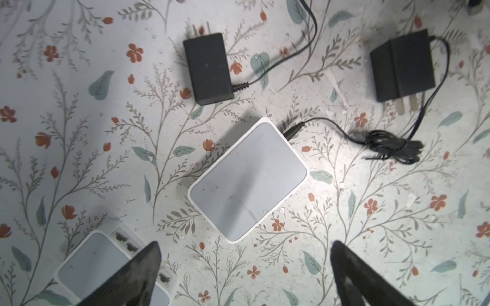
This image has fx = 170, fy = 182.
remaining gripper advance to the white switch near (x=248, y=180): 72 mm.
